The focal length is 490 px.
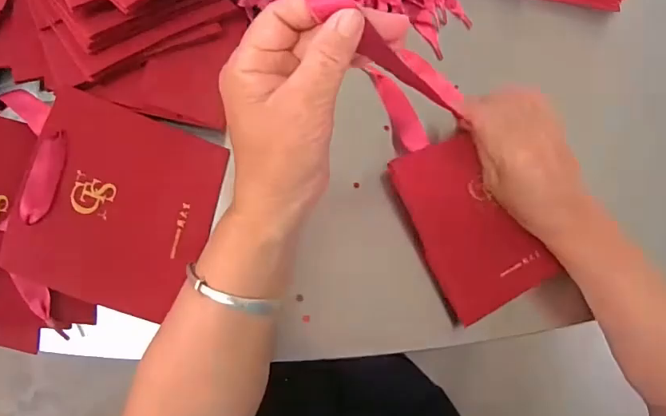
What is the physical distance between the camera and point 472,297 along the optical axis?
1.199 feet

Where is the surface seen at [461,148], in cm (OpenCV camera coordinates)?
(10.5, -4.8, 39.1)

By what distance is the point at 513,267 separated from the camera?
0.379 m

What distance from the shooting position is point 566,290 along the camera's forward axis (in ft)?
1.270

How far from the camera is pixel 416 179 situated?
38.3 centimetres

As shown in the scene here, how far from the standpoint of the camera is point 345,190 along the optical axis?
15.23 inches

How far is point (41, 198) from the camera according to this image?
284 mm

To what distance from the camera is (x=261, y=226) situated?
254 millimetres

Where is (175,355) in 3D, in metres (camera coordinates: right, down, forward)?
(-0.090, 0.087, 0.265)

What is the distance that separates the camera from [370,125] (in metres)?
0.408

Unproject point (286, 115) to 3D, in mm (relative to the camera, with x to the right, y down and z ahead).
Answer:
(-22, -43, 227)

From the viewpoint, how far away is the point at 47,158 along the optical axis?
29.2 centimetres
